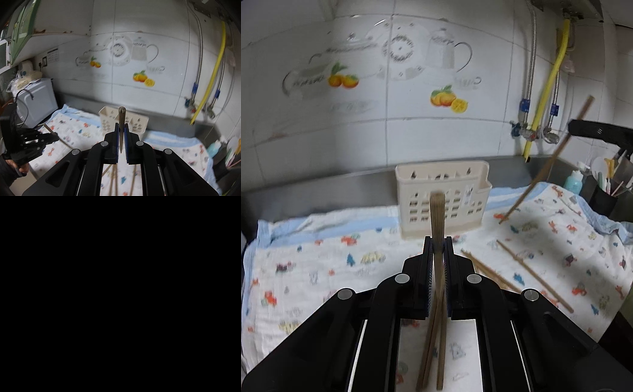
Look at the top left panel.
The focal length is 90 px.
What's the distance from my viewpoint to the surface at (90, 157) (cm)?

5.8

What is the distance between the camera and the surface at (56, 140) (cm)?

18.3

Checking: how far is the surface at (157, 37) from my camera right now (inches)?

11.2

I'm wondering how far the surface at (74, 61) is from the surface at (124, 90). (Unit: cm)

34.0

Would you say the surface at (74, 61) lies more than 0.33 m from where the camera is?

Yes.

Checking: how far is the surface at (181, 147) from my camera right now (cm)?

36.1

